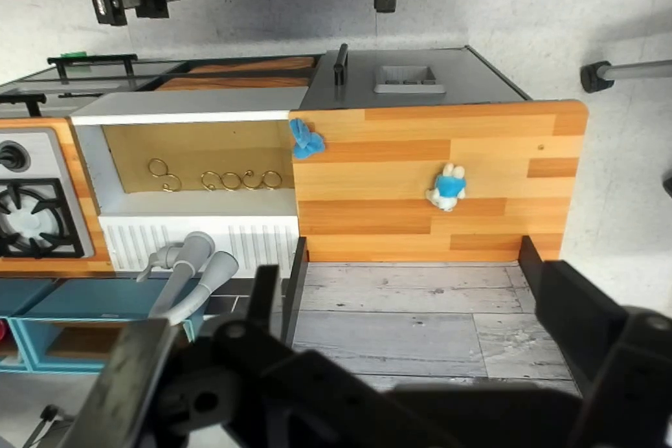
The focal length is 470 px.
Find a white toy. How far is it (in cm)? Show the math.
Pixel: (450, 183)
Edge pixels: (436, 206), (463, 169)
Size in the image = √((463 − 436)² + (206 − 169)²) = 46 px
True size ≈ 6.5 cm
Depth = focal length × true size ÷ size in the image = 470 × 6.5 ÷ 46 = 66.4 cm
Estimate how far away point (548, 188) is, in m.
0.676
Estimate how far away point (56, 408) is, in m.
1.599
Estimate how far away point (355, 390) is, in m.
0.086
